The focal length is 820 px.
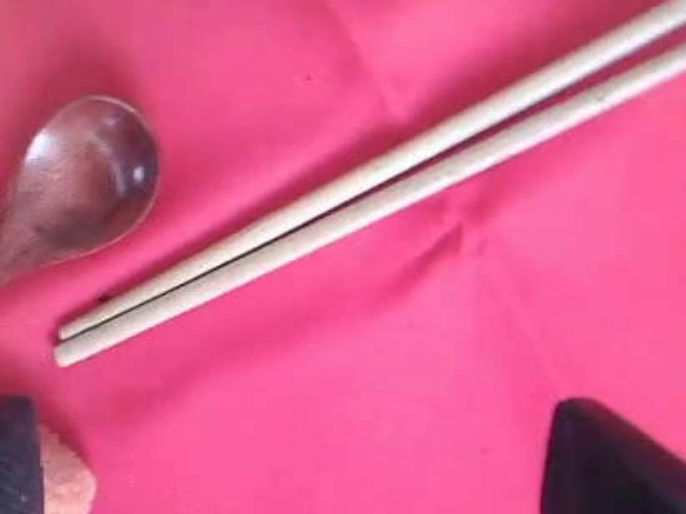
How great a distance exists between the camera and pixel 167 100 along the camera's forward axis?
0.243 metres

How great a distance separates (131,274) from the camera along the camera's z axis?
0.807 ft

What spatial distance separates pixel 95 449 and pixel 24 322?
4.5cm

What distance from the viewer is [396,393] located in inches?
9.42

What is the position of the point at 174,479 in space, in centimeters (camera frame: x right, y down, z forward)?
(-5.1, 6.7, 24.8)

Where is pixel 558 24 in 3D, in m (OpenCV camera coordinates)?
(0.059, -0.064, 0.230)

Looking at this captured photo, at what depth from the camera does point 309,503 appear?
243 mm

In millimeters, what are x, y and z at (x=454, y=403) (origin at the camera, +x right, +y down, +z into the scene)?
(31, 41, 238)

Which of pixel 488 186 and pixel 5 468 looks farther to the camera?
pixel 488 186

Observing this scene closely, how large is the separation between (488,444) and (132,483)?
4.17 inches

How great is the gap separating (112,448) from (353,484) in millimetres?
73

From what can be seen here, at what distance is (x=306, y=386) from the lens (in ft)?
0.794

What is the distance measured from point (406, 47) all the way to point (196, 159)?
0.228ft

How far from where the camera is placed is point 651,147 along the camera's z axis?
0.229 metres

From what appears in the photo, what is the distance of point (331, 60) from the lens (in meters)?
0.237

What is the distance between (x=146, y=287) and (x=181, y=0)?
0.284ft

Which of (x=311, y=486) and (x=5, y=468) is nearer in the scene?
(x=5, y=468)

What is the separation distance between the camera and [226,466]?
246mm

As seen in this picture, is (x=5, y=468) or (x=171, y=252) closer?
(x=5, y=468)

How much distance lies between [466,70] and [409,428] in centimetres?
10.3

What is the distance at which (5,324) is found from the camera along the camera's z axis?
9.87 inches
